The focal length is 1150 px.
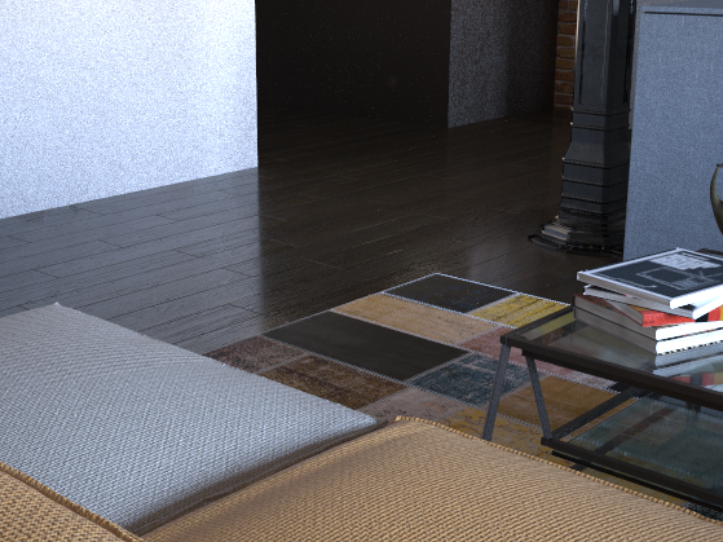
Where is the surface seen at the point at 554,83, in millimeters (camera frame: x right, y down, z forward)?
(1212, -1184, 7314)

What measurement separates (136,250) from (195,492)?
2.57 m

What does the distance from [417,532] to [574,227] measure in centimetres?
289

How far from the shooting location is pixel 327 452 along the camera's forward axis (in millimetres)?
1570

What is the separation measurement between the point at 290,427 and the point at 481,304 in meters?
1.77

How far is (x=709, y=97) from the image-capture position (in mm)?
3528

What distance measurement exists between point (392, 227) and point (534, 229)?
20.6 inches

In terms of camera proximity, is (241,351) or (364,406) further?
(241,351)

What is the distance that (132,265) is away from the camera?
12.5 feet

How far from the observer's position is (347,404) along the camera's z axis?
267 cm

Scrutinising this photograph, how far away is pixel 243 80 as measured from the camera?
5.28 m

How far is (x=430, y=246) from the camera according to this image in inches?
160

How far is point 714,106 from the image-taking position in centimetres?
352

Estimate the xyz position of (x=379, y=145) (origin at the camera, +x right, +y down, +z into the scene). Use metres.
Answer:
(0.09, -0.66, 6.01)

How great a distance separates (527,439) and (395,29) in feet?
14.8

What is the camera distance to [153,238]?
4148 mm

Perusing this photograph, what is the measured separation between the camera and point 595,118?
13.1ft

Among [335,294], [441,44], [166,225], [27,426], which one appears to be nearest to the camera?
[27,426]

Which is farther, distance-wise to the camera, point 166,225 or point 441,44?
point 441,44

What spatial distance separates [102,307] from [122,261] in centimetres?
49

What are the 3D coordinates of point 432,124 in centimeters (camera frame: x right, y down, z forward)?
(41, -84, 662)

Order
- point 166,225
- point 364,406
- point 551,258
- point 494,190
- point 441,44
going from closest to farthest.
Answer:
1. point 364,406
2. point 551,258
3. point 166,225
4. point 494,190
5. point 441,44
